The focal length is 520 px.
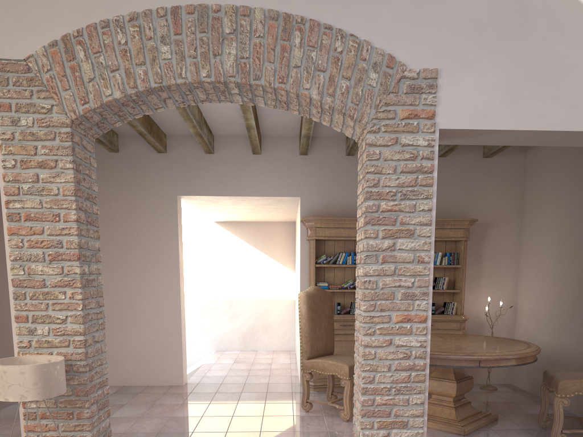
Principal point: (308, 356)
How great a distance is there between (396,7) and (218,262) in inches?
247

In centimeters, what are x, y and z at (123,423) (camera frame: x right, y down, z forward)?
(-169, 61, 470)

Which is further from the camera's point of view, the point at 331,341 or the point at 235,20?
the point at 331,341

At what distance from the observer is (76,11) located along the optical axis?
2987 mm

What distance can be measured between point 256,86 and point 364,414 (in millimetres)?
2148

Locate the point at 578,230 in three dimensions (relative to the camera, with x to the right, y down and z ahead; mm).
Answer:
(2602, -1220, 4989)

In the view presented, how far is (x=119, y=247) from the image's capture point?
6.01 meters

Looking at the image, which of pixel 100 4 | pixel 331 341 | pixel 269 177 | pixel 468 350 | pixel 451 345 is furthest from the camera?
pixel 269 177

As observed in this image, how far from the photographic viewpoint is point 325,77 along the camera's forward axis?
3097mm

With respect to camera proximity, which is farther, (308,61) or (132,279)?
(132,279)

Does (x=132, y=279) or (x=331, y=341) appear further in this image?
(x=132, y=279)

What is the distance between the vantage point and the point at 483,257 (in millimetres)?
6217

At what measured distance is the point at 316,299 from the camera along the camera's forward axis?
198 inches

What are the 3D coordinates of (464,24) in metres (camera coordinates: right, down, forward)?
(0.93, -1.99, 3.09)

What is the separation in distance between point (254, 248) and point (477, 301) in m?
4.18

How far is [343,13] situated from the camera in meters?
3.05

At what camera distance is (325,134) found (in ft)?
19.0

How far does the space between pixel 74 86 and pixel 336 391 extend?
3.98m

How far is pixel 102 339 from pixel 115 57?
5.74ft

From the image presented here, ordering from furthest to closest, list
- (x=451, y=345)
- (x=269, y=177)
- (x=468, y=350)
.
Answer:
1. (x=269, y=177)
2. (x=451, y=345)
3. (x=468, y=350)

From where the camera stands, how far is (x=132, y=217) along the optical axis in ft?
19.6

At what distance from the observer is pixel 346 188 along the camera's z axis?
19.7ft

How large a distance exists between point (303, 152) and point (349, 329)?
81.3 inches
